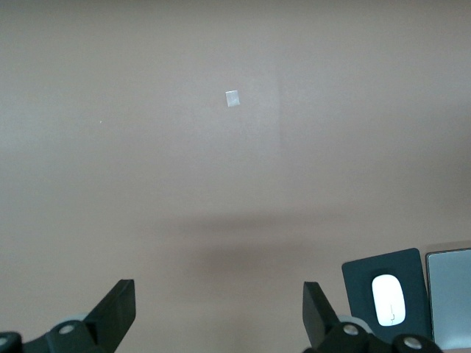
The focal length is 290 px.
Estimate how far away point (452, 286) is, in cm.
58.6
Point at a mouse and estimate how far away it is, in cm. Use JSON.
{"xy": [388, 296], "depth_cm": 58.2}
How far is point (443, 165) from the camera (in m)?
0.567
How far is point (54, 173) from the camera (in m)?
0.608
